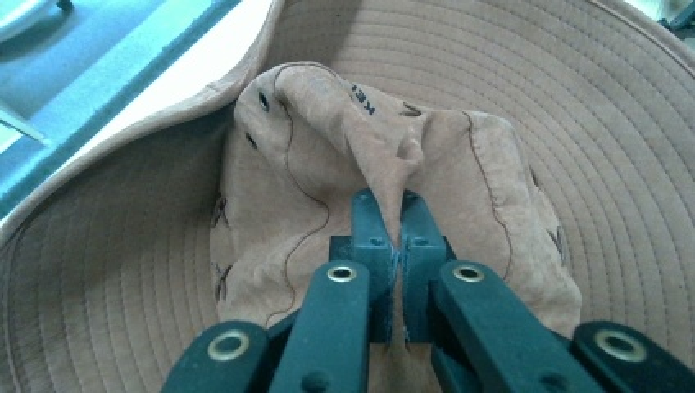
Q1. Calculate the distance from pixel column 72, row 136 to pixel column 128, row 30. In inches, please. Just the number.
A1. 19.5

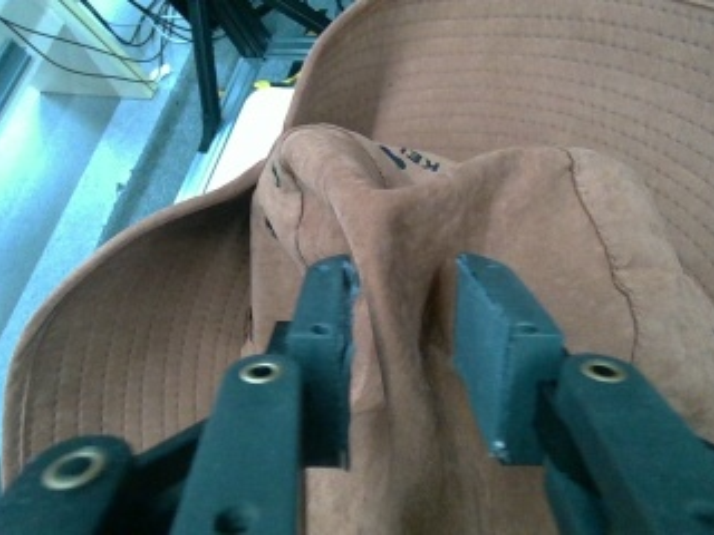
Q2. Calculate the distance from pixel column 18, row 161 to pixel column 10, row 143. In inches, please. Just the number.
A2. 4.4

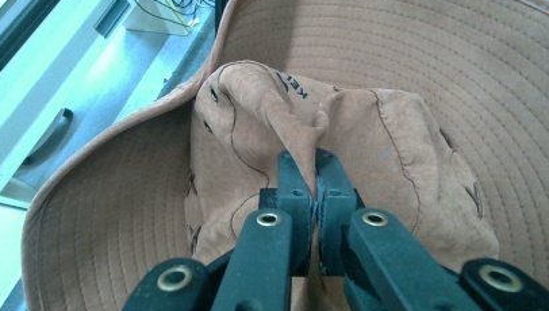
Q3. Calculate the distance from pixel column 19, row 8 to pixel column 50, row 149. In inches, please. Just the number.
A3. 39.5

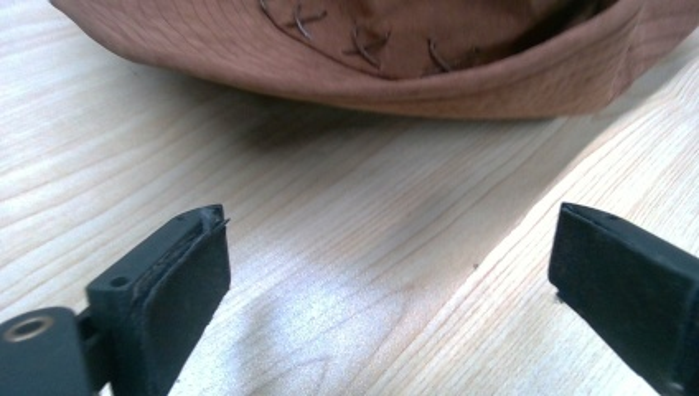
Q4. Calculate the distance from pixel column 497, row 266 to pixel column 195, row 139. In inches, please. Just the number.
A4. 6.1

